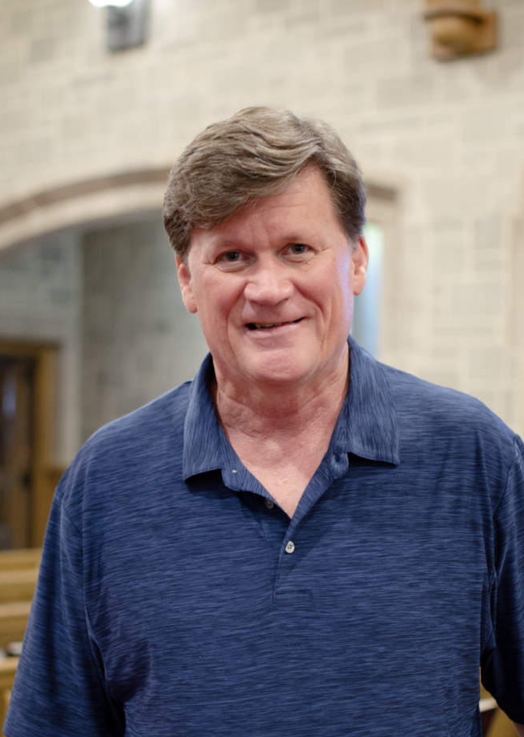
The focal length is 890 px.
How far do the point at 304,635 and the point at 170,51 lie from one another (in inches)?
174

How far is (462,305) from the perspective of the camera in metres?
3.94

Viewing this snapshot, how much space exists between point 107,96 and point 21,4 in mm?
1097

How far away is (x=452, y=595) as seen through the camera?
3.29 ft

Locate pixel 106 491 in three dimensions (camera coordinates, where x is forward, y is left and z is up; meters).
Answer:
(1.08, 0.19, -0.15)

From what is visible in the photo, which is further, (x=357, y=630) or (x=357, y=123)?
(x=357, y=123)

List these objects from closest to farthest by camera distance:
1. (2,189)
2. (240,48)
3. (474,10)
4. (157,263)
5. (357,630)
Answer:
(357,630) → (474,10) → (240,48) → (2,189) → (157,263)

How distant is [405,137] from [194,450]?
10.9ft

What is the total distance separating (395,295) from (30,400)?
4.86 meters

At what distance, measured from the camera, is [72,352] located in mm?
7997

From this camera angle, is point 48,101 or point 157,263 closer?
point 48,101

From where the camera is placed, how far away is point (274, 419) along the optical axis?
1105 mm

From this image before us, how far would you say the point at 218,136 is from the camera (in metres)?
1.03

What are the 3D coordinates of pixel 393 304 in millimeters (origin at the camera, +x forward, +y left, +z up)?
(4146, -614, 297)

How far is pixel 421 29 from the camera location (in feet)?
13.4

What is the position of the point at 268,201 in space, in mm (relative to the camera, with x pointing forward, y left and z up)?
(1007, -8, 188)

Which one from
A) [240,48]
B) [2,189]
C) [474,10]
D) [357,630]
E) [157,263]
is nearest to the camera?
[357,630]

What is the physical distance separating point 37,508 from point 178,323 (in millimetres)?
2217

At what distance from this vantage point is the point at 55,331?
7.92 metres

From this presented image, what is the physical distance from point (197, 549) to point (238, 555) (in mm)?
50

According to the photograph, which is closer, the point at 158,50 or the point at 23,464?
the point at 158,50

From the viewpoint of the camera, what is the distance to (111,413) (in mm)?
7511

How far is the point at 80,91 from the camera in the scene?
17.1ft
